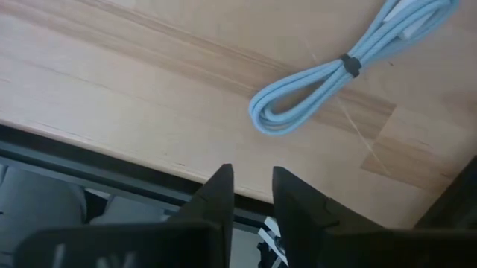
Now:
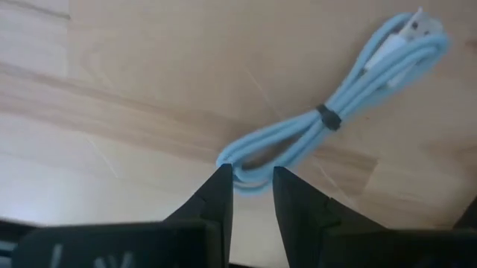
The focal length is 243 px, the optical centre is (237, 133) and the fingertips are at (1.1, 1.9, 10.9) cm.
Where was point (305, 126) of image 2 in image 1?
[329, 72]
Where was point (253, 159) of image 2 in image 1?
[284, 100]
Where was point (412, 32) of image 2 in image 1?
out of view
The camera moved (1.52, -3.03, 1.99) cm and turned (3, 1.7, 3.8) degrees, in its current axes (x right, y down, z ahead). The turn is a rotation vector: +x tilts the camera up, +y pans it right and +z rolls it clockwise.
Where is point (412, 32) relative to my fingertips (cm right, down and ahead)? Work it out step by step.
In image 1: out of view, so can't triangulate
Depth by eye ≈ 9.9 cm
Right of the camera = (x − centre x) × depth ÷ focal length = (412 − 237) × 9.9 ÷ 243 = 7.1 cm
Down from the camera = (y − centre y) × depth ÷ focal length = (32 − 133) × 9.9 ÷ 243 = -4.1 cm
Offset = (right, down, depth) − fingertips = (7.1, -4.1, 9.9) − (1.1, 1.9, 10.9) = (6.0, -6.0, -1.0) cm
Between the fingers? no
